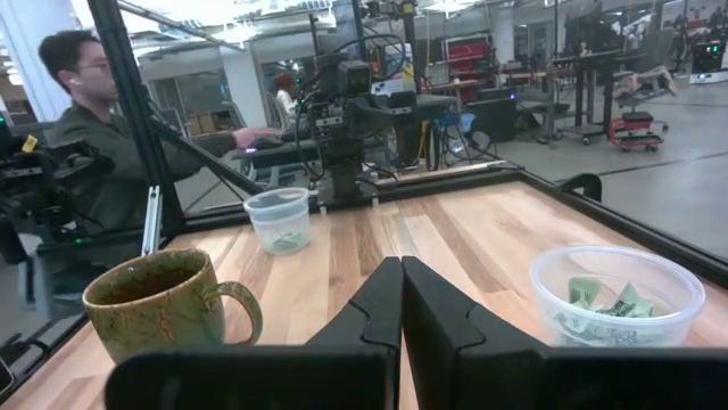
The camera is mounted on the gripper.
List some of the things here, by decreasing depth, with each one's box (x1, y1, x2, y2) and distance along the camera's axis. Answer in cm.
- black standing desk: [553, 50, 623, 145]; 411.8 cm
- clear plastic container: [243, 188, 311, 255]; 57.6 cm
- green paper packet: [569, 278, 601, 309]; 31.2 cm
- green ceramic mug: [83, 249, 263, 363]; 29.1 cm
- green paper packet: [599, 282, 654, 318]; 28.7 cm
- clear plastic container: [530, 246, 705, 347]; 26.1 cm

